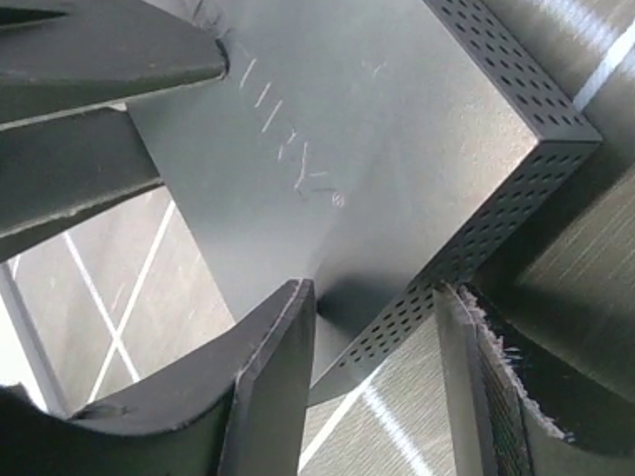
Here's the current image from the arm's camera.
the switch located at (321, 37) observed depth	5.7 inches
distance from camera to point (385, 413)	6.9 inches
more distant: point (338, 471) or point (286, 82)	Point (338, 471)
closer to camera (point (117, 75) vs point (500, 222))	Point (500, 222)
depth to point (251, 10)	6.4 inches
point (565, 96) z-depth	5.0 inches
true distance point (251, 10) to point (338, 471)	5.1 inches
